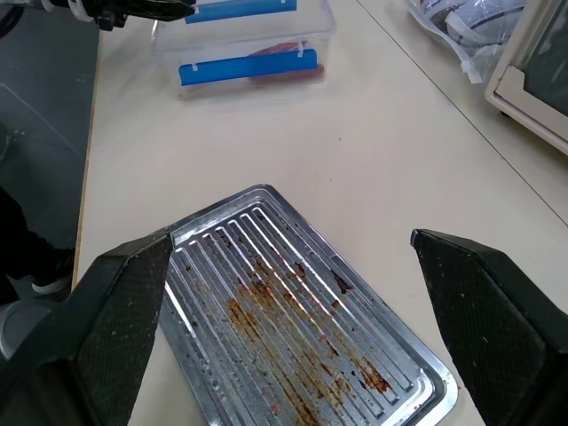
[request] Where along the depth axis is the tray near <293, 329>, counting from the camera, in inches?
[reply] 9.7 in, roughly.
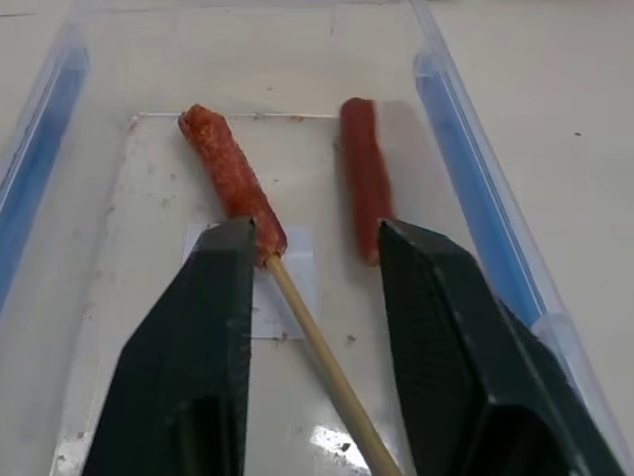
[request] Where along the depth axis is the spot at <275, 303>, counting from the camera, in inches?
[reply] 7.4 in, roughly.
